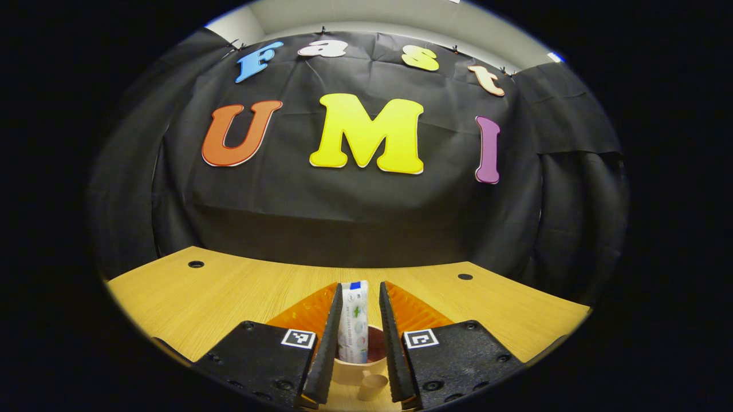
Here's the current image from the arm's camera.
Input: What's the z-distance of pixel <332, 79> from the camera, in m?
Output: 0.453 m, roughly.
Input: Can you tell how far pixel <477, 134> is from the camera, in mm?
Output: 538 mm or so.
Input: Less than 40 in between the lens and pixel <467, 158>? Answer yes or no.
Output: yes
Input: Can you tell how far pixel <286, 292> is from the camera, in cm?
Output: 34.4 cm from the camera.
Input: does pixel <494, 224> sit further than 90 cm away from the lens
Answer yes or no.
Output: no
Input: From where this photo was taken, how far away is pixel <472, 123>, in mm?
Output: 538 mm or so.
